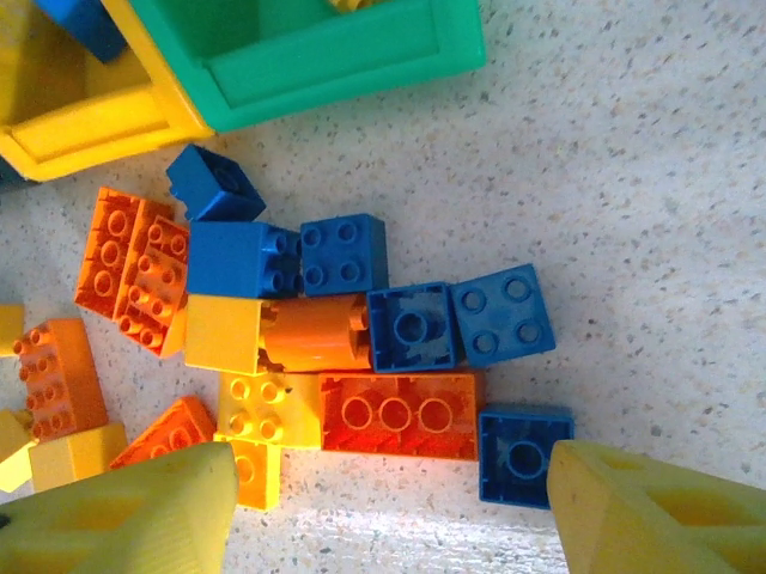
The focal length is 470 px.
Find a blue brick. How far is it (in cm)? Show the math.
Location: (504, 323)
Endpoints: (460, 329), (544, 305)
Apparent span = sqrt((544 - 460)^2 + (329 - 305)^2) = 87 px
Actual span: about 3.1 cm
Depth = focal length * actual span / apparent span = 470 * 3.1 / 87 = 16.7 cm
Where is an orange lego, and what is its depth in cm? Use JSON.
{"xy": [65, 401], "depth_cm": 24.9}
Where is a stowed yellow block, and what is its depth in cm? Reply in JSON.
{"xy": [62, 460], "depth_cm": 23.1}
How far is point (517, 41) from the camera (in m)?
0.189
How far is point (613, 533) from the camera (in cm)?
6.9
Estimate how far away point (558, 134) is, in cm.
18.2
